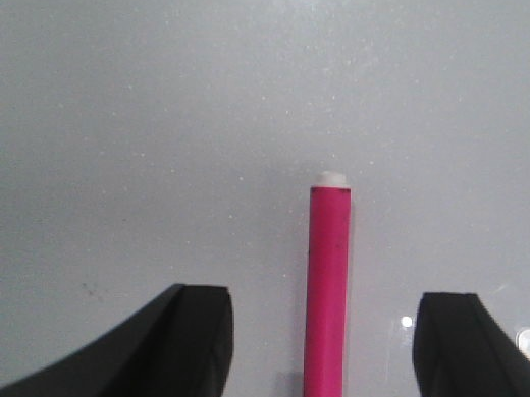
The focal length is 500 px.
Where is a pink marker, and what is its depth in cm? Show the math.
Location: (331, 192)
Opposite edges: (306, 324), (345, 325)
Apparent size = √((345 − 306)² + (325 − 324)²) = 39 px
Physical size ≈ 1.4 cm
Distance = focal length × physical size / apparent size = 500 × 1.4 / 39 = 17.9 cm
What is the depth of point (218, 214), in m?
0.202
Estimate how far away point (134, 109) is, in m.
0.205
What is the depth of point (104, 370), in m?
0.076
